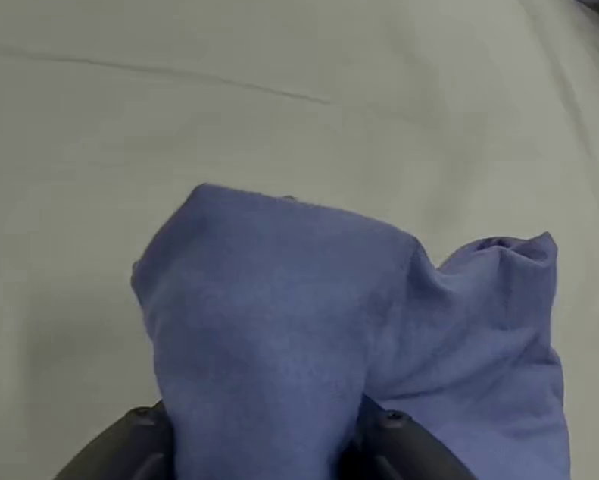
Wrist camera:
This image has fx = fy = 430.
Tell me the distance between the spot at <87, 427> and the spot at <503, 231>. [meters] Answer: 0.252
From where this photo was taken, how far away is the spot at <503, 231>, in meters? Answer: 0.259
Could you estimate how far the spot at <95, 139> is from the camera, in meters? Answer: 0.154
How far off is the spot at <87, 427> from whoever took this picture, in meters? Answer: 0.121
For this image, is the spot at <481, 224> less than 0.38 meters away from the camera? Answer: Yes.
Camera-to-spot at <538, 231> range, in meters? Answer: 0.282
